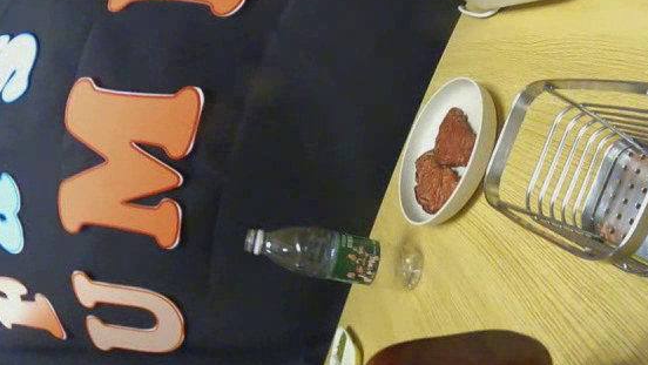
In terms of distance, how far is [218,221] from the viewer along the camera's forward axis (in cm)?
74.4

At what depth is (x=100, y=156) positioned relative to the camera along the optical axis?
67.8cm

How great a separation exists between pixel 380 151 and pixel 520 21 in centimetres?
39.5

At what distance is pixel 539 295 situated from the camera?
0.774ft

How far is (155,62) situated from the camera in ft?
2.082

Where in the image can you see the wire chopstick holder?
[623, 181]

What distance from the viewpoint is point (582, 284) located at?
0.197 meters

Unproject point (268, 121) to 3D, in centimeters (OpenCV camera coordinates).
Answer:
(-10.4, -13.0, 68.7)

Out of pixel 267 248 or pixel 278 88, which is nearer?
pixel 267 248

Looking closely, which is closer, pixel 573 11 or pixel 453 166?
pixel 573 11

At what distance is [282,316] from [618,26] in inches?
33.44

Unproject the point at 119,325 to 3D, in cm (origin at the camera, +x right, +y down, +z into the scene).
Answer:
(-53.5, 35.7, 78.6)

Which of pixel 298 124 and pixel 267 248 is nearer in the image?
pixel 267 248

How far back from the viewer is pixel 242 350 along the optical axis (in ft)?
2.736

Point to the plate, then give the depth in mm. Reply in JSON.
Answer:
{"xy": [423, 135], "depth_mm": 517}

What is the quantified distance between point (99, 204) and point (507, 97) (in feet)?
2.515

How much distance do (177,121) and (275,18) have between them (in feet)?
0.890

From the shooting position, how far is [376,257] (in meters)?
0.421

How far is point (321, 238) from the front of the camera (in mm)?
423
